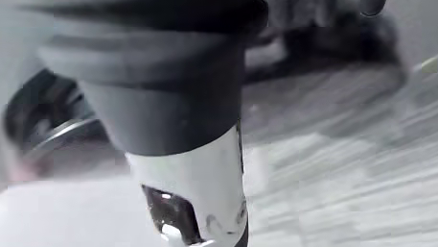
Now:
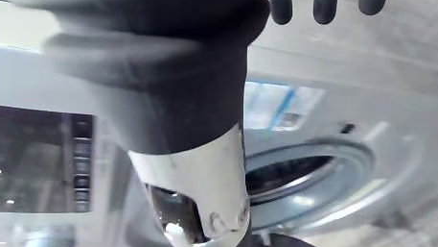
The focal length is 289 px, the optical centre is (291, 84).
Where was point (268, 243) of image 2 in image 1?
hidden
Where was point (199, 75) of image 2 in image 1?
on the gripper
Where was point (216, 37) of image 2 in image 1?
on the gripper
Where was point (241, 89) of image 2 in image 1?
on the gripper
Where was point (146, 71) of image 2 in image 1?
on the gripper
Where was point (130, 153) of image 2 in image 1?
on the gripper
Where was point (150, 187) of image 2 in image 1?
on the gripper
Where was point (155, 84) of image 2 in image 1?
on the gripper
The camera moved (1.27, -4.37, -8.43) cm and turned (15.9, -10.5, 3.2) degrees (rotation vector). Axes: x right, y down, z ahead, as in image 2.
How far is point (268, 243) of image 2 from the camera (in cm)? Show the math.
In image 1: hidden, so can't triangulate
Depth ~ 58.1 cm
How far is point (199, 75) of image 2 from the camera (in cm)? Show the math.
In image 1: it moves with the camera, so can't triangulate
Depth ~ 6.6 cm
